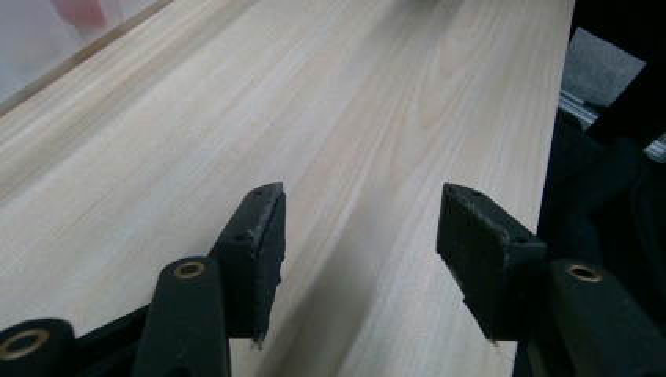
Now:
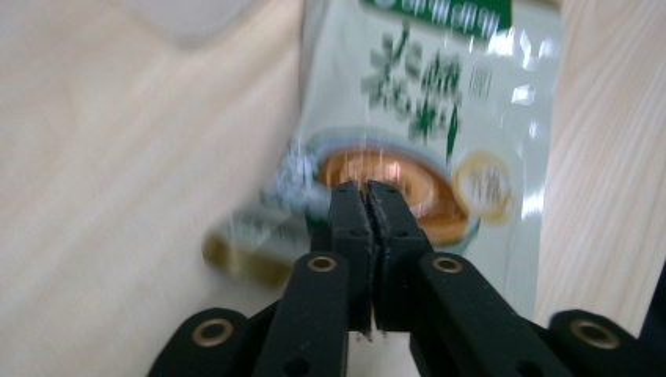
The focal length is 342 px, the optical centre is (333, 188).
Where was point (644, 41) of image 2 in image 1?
[469, 135]
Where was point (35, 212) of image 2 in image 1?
out of view
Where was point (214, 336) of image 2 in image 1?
on the gripper
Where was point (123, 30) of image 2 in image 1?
out of view
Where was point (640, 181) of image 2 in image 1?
hidden
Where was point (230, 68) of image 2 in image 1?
out of view
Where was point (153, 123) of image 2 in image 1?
out of view
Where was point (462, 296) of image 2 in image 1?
on the gripper
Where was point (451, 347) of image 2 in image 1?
on the gripper
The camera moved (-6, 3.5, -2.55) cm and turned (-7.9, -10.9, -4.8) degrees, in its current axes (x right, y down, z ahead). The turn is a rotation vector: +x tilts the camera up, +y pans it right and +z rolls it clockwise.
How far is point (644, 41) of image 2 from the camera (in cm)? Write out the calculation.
In image 1: (469, 135)
Lens distortion: small
Corrected for the turn = (469, 135) rotated by (7.9, 10.9, 4.8) degrees = (564, 93)
Parallax in x = 564 − 644 = -80 px
Pixels from centre = 564 − 333 = 231 px
Depth = (focal length × move right − pixels from centre × move ahead) ÷ parallax = (342 × (-6) − 231 × (-2.55)) ÷ (-80) = (-2052 − (-589.05)) ÷ (-80) = -1462.95 ÷ (-80) = 18.3 cm
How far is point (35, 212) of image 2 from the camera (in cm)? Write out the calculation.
In image 1: out of view, so can't triangulate
Depth by eye ≈ 13.3 cm
